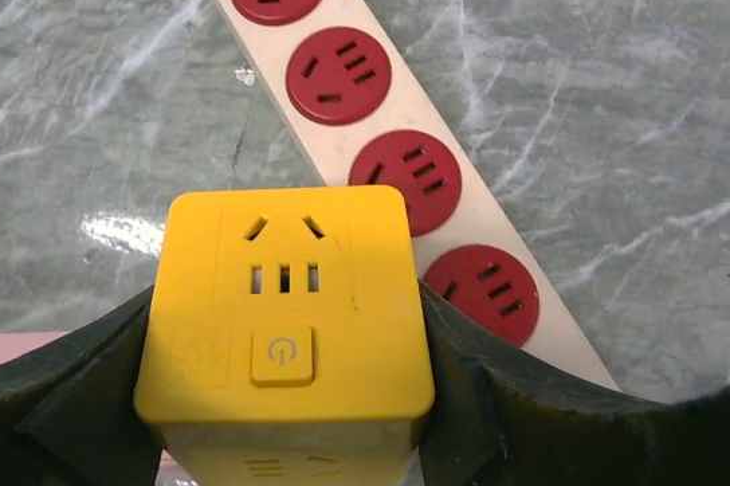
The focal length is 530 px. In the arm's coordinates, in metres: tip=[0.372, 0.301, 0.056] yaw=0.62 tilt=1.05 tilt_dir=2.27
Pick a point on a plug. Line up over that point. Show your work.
Plug: at (285, 352)
Spot straight below the gripper: (291, 292)
Offset right in the image ≈ 0.006 m
Offset up in the image ≈ -0.014 m
Image right, in the arm's axes = (cos(yaw), sin(yaw)) = (cos(0.62), sin(0.62)) = (0.814, 0.581)
Image up, in the arm's axes = (-sin(yaw), cos(yaw)) = (-0.581, 0.814)
Move = offset right × image right + offset up × image up = 0.006 × (0.814, 0.581) + (-0.014) × (-0.581, 0.814) = (0.013, -0.008) m
Target = tip + move = (0.372, 0.301) + (0.013, -0.008) = (0.385, 0.293) m
Distance to move = √(0.013² + (-0.008)²) = 0.015 m
Lined up to begin with (within 0.02 m)? 0.015 < 0.02, so yes
